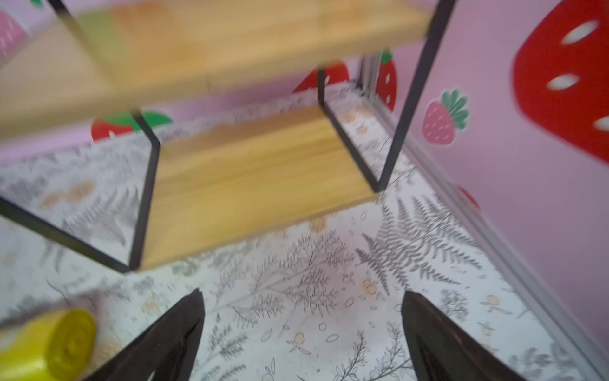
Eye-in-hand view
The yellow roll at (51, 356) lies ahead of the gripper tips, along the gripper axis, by 2.9 cm.
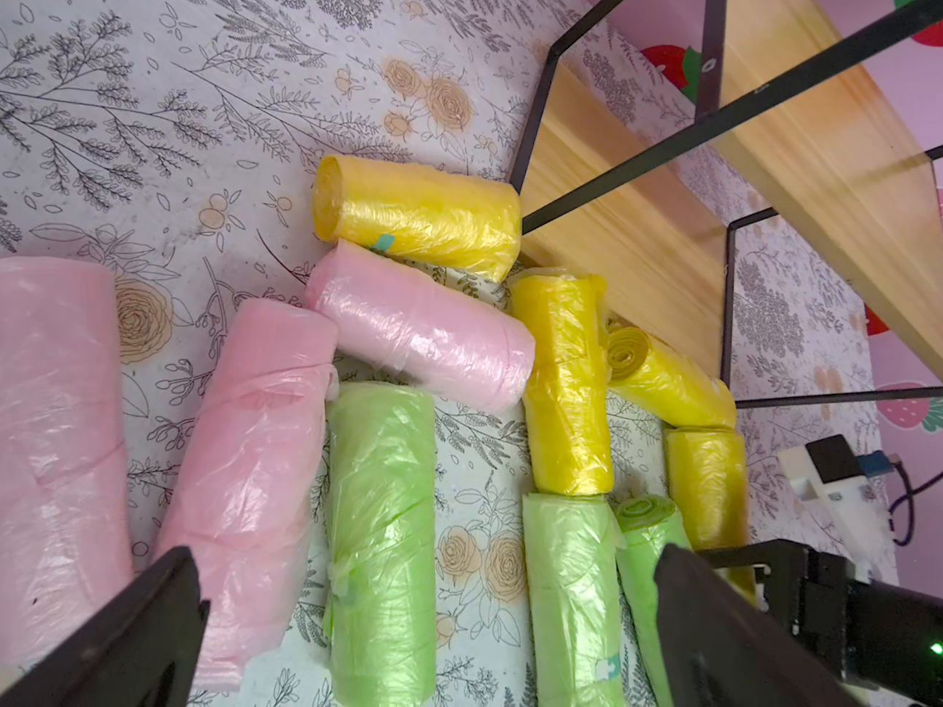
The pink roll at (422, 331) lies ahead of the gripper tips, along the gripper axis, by 16.6 cm.
